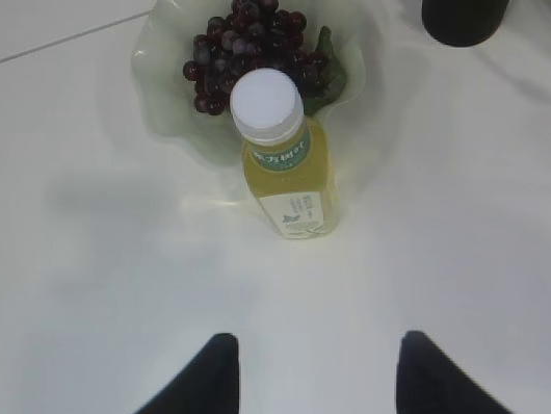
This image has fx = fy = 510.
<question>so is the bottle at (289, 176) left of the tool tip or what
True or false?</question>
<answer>True.</answer>
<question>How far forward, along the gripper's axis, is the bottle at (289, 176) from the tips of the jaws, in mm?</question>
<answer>Around 229 millimetres to go.</answer>
